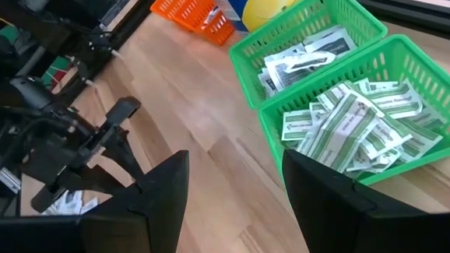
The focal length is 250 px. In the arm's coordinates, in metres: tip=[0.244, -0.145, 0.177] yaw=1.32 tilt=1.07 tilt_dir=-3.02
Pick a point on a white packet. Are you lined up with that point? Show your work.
White packet: pixel (298, 123)
Spot straight below the gripper: (336, 227)
Gap right in the picture ≈ -0.004 m
Gap up in the picture ≈ 0.095 m
Picture right, in the arm's axes = (cos(yaw), sin(yaw)) = (cos(1.32), sin(1.32)) = (0.248, 0.969)
Picture up, in the arm's axes = (-sin(yaw), cos(yaw)) = (-0.969, 0.248)
Move = gap right · picture right + gap up · picture up = -0.004 · (0.248, 0.969) + 0.095 · (-0.969, 0.248) = (-0.093, 0.020) m
Goal = tip + move = (0.244, -0.145) + (-0.093, 0.020) = (0.151, -0.125) m
Length of the move = √((-0.093)² + 0.020²) = 0.095 m
Lined up (within 0.02 m)? 0.095 ≥ 0.02, so no
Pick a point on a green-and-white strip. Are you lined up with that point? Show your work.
Green-and-white strip: pixel (349, 123)
Spot straight below the gripper: (336, 227)
Gap right in the picture ≈ 0.042 m
Gap up in the picture ≈ 0.067 m
Picture right, in the arm's axes = (cos(yaw), sin(yaw)) = (cos(1.32), sin(1.32)) = (0.248, 0.969)
Picture up, in the arm's axes = (-sin(yaw), cos(yaw)) = (-0.969, 0.248)
Move = gap right · picture right + gap up · picture up = 0.042 · (0.248, 0.969) + 0.067 · (-0.969, 0.248) = (-0.055, 0.057) m
Goal = tip + move = (0.244, -0.145) + (-0.055, 0.057) = (0.189, -0.088) m
Length of the move = √((-0.055)² + 0.057²) = 0.079 m
Lined up (within 0.02 m)? 0.079 ≥ 0.02, so no
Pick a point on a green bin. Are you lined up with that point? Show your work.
Green bin: pixel (328, 8)
Spot straight below the gripper: (336, 227)
Gap right in the picture ≈ 0.063 m (as if seen from straight overhead; perspective puts the point's pixel left of the landing spot)
Gap up in the picture ≈ 0.246 m
Picture right, in the arm's axes = (cos(yaw), sin(yaw)) = (cos(1.32), sin(1.32)) = (0.248, 0.969)
Picture up, in the arm's axes = (-sin(yaw), cos(yaw)) = (-0.969, 0.248)
Move = gap right · picture right + gap up · picture up = 0.063 · (0.248, 0.969) + 0.246 · (-0.969, 0.248) = (-0.223, 0.122) m
Goal = tip + move = (0.244, -0.145) + (-0.223, 0.122) = (0.021, -0.023) m
Length of the move = √((-0.223)² + 0.122²) = 0.254 m
Lined up (within 0.02 m)? 0.254 ≥ 0.02, so no
